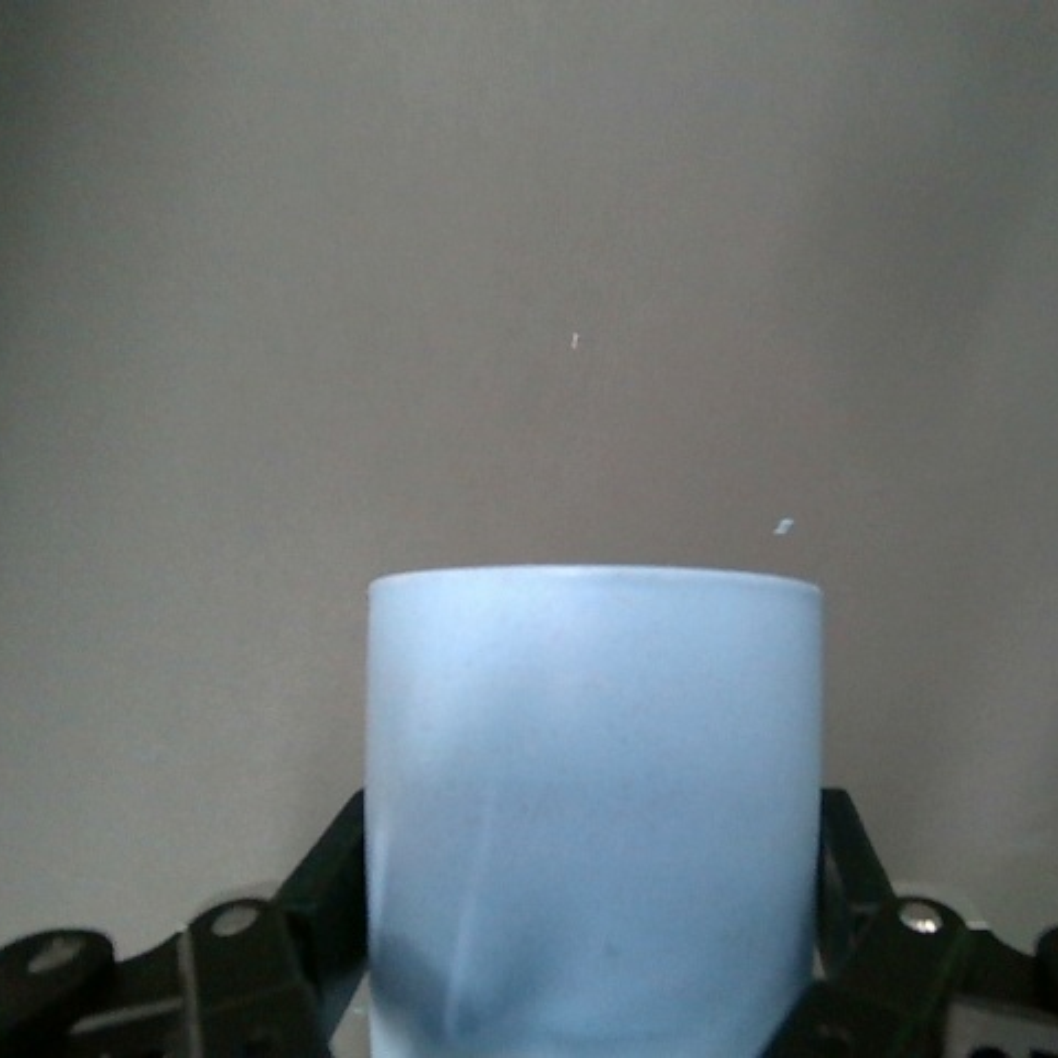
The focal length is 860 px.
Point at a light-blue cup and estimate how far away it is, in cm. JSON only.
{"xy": [594, 737], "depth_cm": 10.1}
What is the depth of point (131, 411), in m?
0.466
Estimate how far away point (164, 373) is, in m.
0.463
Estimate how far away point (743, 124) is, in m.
0.457
